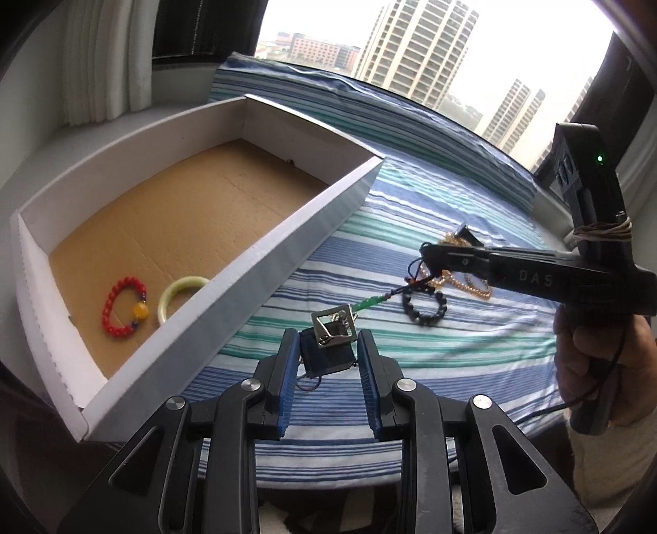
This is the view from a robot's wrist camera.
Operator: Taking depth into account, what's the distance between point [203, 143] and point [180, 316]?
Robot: 39.8 cm.
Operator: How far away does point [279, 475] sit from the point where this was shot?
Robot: 17.8 cm.
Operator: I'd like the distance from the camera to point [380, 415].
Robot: 6.7 cm.
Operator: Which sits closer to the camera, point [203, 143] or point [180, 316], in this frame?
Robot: Point [180, 316].
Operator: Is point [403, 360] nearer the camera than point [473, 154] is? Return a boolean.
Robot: True
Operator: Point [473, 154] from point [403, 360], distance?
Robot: 73.3 cm.
